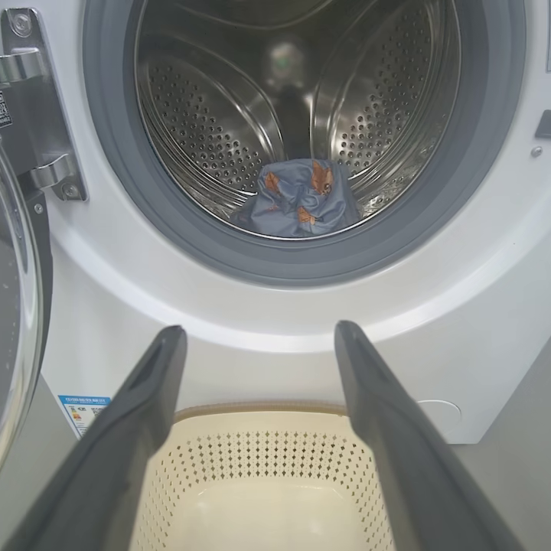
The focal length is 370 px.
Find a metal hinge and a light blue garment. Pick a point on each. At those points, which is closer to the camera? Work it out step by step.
Metal hinge: pixel (11, 81), depth ≈ 23.0 cm
Light blue garment: pixel (303, 203), depth ≈ 45.9 cm
Compare the depths: 23.0 < 45.9
Closer: metal hinge
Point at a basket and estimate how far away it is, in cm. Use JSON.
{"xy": [262, 483], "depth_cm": 48.7}
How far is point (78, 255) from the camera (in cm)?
33.4
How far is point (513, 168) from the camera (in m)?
0.303
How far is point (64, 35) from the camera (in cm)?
24.3
